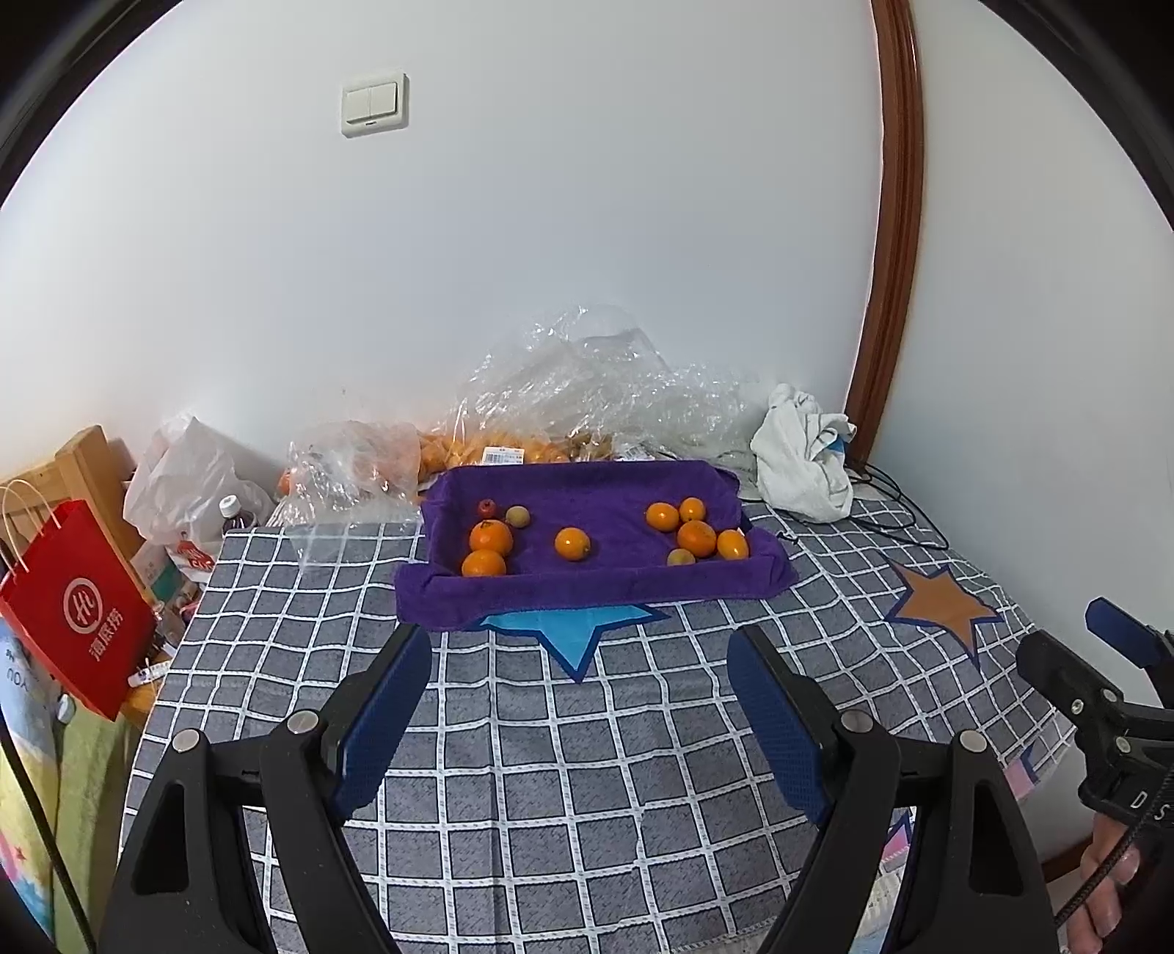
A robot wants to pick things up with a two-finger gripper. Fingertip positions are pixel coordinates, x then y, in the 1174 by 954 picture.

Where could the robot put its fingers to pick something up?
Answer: [[547, 544], [599, 561]]

